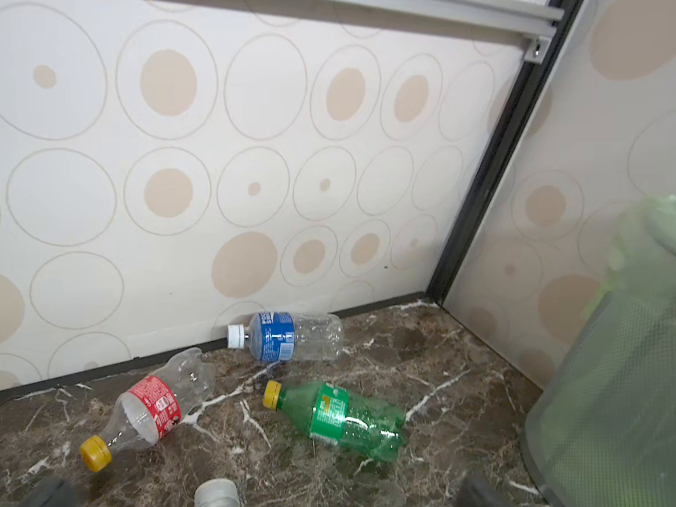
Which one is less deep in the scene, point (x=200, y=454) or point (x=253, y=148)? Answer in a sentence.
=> I'd say point (x=200, y=454).
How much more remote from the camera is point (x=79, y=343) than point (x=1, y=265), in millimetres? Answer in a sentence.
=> I'd say 89 millimetres.
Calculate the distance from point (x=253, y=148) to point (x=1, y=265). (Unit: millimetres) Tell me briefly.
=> Just about 309 millimetres.
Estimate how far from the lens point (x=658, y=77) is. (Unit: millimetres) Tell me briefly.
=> Around 576 millimetres.
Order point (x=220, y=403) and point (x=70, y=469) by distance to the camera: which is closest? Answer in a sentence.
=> Point (x=70, y=469) is closer.
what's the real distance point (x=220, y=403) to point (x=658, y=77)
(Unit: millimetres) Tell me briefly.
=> Just about 661 millimetres.
